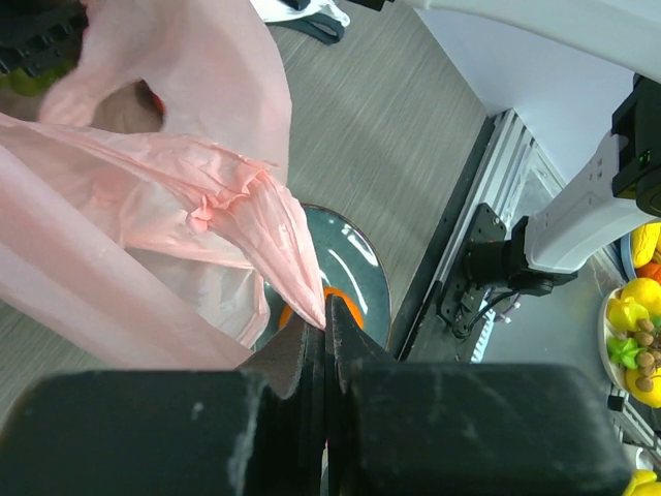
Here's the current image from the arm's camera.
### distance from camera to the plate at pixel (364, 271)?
about 45.2 cm

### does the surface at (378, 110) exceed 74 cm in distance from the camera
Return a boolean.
false

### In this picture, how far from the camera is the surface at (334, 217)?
about 43.5 cm

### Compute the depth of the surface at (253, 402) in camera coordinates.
about 3.4 cm

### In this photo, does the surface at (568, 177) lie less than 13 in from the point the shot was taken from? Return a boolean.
false

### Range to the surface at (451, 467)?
about 2.9 cm

